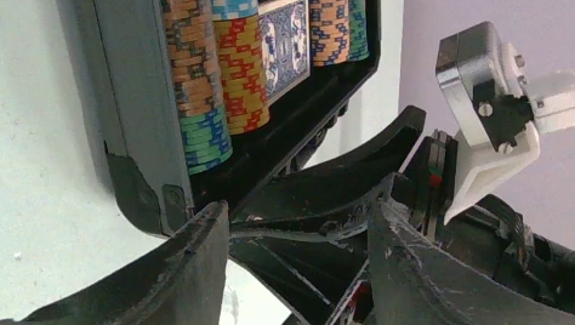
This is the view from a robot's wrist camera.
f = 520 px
In this image, the depth of the spot at pixel column 193, row 81 is roughly 23.3cm.
The z-distance from the camera to the spot at pixel column 10, row 171 is 20.5cm.
The estimated depth of the spot at pixel column 161, row 9 from the camera is 19.6cm.
Looking at the spot at pixel column 410, row 317 and the spot at pixel column 172, row 134, the camera sits closer to the spot at pixel column 410, row 317.
The distance from the spot at pixel column 410, row 317 to the spot at pixel column 10, row 171 is 17.2cm.
The spot at pixel column 137, row 51 is at a depth of 20.5cm.
The z-distance from the camera to the spot at pixel column 487, row 148 is 20.3cm.
The real-world distance between the spot at pixel column 161, row 9 and the spot at pixel column 487, row 148 is approximately 13.6cm.
